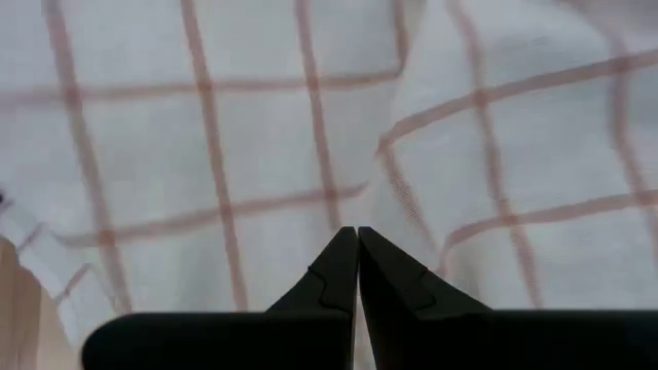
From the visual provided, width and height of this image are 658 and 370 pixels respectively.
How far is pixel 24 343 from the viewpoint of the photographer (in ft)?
0.79

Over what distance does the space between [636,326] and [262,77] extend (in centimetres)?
20.6

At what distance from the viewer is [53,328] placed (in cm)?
23.5

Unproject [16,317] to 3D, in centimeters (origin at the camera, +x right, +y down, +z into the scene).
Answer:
(-23.1, 9.7, 24.6)

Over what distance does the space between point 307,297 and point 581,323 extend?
0.04 metres

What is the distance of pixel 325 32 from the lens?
0.20 metres

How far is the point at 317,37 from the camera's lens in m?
0.20

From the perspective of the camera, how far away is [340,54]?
199mm

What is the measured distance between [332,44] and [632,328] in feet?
0.64

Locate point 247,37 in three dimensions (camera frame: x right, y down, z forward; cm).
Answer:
(-5.1, -9.4, 21.0)

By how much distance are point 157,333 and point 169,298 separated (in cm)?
21.1

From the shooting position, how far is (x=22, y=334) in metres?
0.24

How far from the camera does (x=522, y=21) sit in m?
0.17

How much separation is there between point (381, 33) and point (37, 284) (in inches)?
11.81

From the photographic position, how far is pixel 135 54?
21.9cm

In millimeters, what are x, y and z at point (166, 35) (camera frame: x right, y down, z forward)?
(-106, -99, 217)

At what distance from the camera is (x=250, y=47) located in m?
0.21
